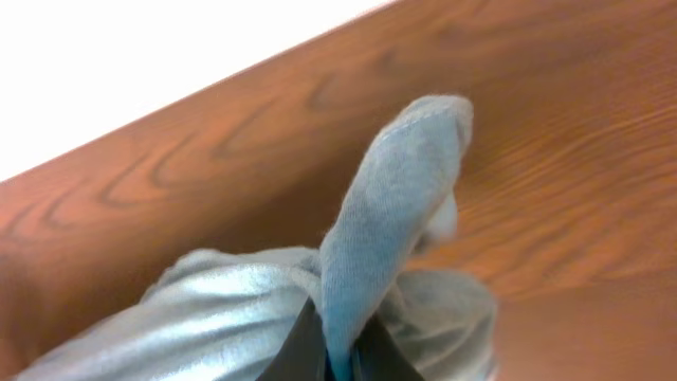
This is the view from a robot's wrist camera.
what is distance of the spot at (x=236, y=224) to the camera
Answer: about 39.9 cm
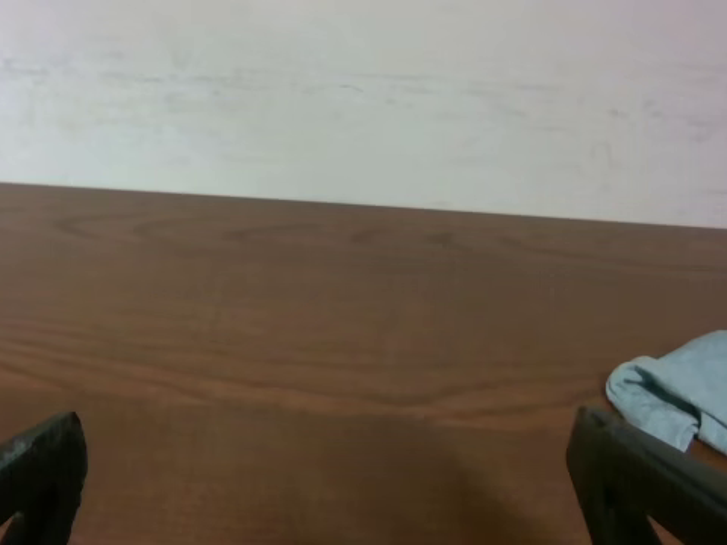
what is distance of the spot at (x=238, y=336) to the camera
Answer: about 37.9 cm
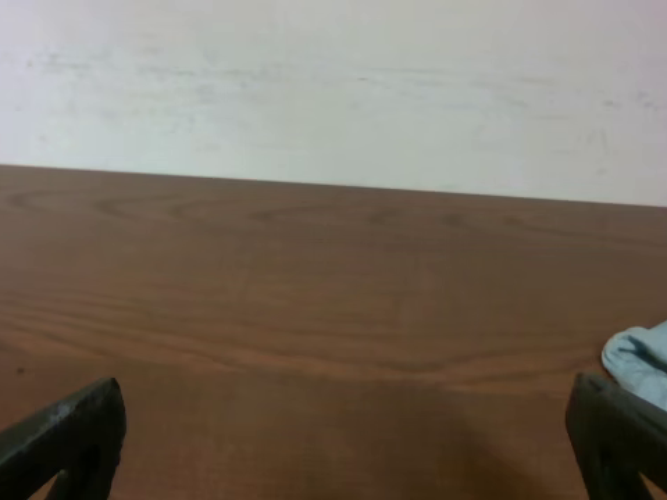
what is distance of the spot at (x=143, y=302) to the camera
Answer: about 39.1 cm
